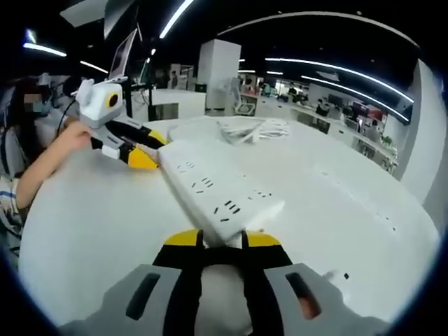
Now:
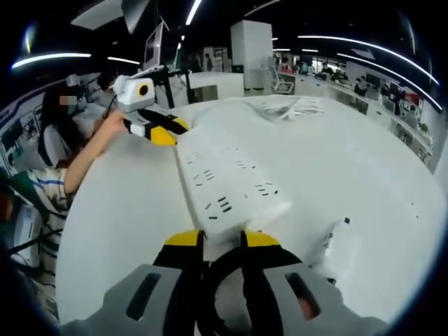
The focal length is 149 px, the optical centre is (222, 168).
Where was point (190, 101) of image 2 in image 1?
[150, 118]
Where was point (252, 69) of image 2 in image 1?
[215, 89]
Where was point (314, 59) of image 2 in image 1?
[278, 82]
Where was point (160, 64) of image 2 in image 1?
[124, 75]
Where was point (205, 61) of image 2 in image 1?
[170, 78]
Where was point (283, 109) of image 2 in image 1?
[246, 132]
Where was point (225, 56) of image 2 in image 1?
[191, 74]
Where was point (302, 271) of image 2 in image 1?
on the gripper
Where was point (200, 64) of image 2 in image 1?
[165, 80]
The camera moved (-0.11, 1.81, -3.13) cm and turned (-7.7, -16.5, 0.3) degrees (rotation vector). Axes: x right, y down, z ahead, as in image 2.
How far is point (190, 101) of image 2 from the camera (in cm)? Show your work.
Match in image 1: (150, 118)
Lens distortion: too large to triangulate
Estimated depth ≈ 163.2 cm
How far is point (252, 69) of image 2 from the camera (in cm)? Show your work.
Match in image 1: (215, 89)
Lens distortion: too large to triangulate
Estimated depth ≈ 347.2 cm
